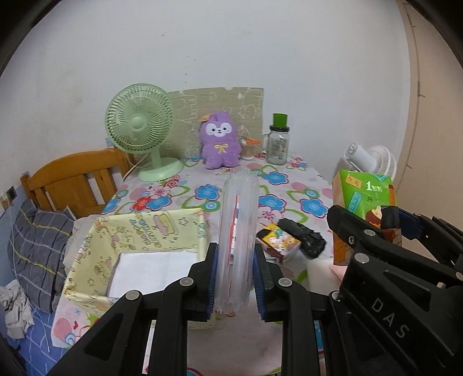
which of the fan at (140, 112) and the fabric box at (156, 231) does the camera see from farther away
The fan.

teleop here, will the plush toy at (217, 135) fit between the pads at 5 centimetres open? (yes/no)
No.

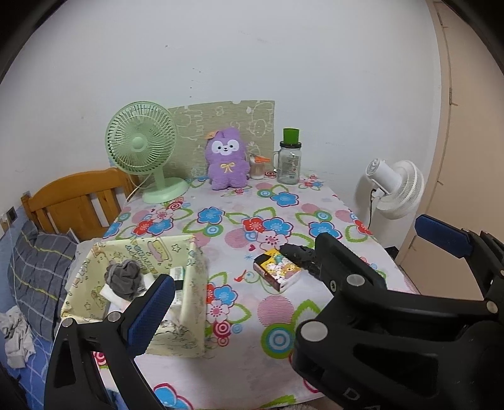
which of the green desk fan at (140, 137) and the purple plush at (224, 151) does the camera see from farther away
The purple plush.

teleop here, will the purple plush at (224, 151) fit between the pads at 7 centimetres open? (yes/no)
No.

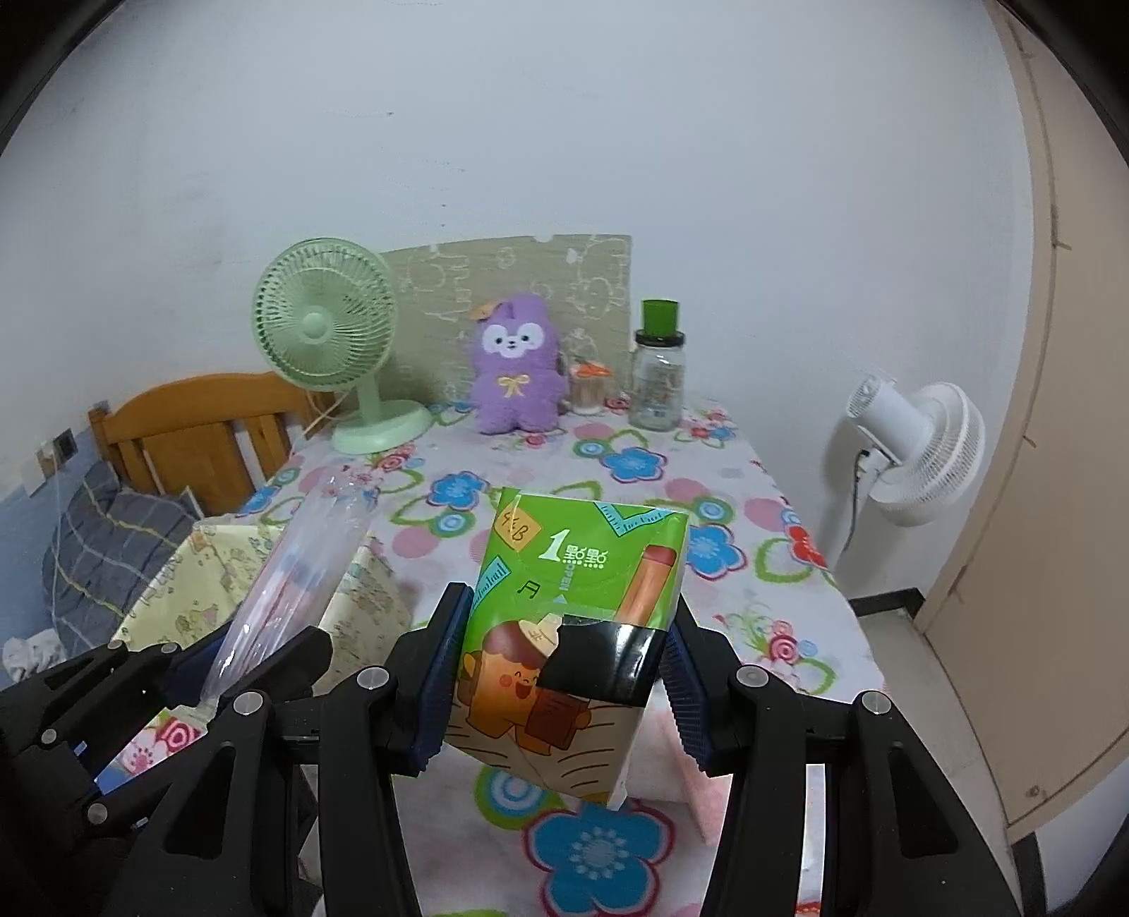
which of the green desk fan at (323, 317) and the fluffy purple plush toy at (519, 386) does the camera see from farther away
The fluffy purple plush toy.

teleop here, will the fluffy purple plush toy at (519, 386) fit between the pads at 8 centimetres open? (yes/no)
No.

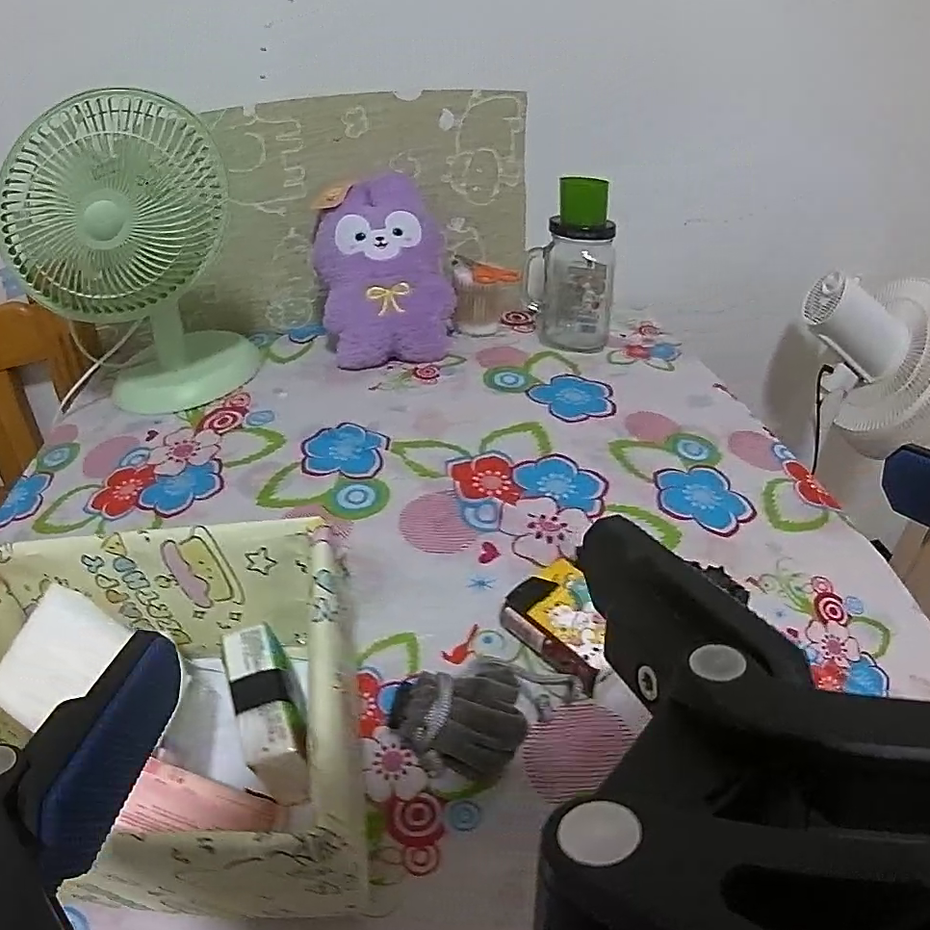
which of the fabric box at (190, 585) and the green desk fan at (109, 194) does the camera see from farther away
The green desk fan.

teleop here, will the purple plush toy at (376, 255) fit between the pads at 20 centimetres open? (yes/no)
Yes.

